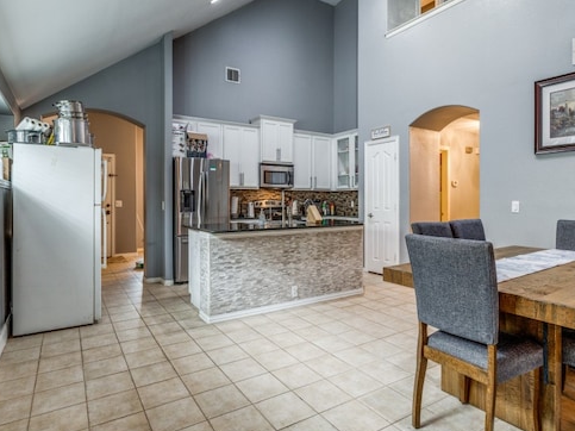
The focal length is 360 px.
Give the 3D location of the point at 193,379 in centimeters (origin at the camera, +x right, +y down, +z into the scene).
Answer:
(-64, 110, 246)

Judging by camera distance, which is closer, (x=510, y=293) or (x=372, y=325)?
(x=510, y=293)

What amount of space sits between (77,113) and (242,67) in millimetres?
3431

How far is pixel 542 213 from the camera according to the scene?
12.6 ft

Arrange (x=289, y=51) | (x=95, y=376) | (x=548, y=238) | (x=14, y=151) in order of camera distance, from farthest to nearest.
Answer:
(x=289, y=51)
(x=548, y=238)
(x=14, y=151)
(x=95, y=376)

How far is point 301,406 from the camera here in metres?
2.15

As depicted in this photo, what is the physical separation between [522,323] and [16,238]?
12.6 feet

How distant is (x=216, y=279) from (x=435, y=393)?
6.81 ft

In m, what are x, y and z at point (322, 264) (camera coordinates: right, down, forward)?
(0.40, 0.57, 4.20)

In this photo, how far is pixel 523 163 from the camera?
13.0 ft

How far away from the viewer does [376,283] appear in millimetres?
5203

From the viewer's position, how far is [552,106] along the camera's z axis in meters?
3.67

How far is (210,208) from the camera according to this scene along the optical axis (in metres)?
5.27

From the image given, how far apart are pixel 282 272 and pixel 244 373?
1472mm

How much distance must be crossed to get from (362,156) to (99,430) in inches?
198

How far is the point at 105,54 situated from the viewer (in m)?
4.27

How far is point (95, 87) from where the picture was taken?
490 centimetres

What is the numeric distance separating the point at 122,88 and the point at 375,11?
4054mm

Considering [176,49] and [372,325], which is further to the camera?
[176,49]

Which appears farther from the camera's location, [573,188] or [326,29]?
[326,29]

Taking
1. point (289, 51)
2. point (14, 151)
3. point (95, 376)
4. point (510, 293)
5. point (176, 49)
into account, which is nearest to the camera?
point (510, 293)

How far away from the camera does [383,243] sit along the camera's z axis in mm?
5622

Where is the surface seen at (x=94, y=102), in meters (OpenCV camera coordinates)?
(-2.71, -1.58, 4.90)
